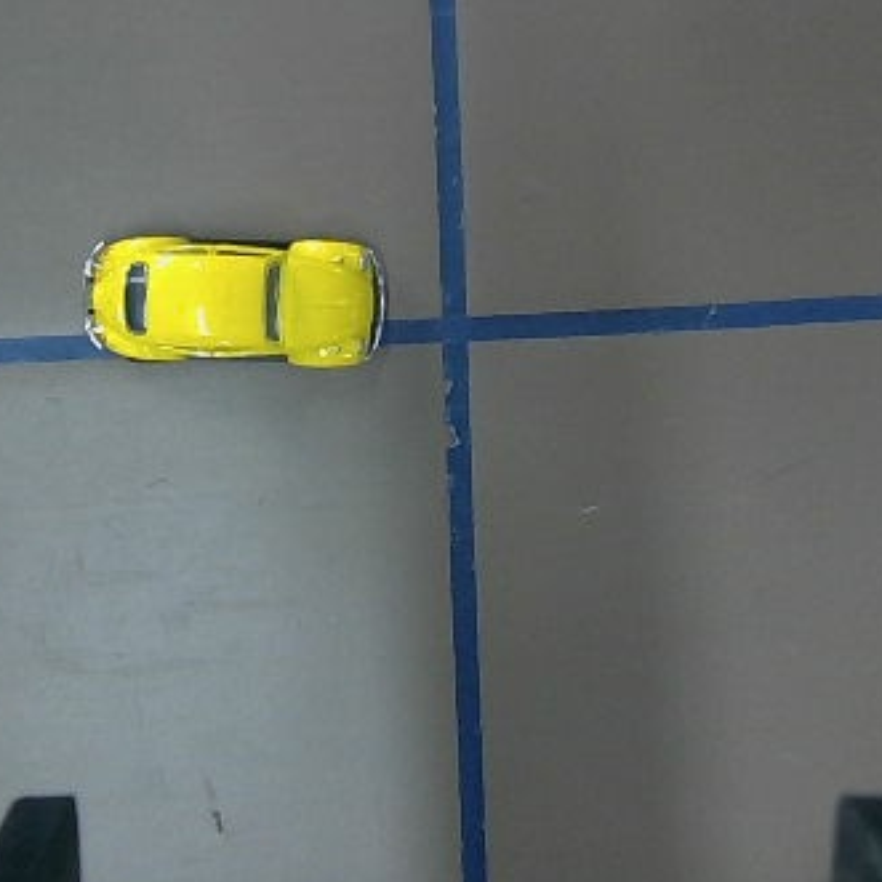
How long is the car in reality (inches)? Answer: 4
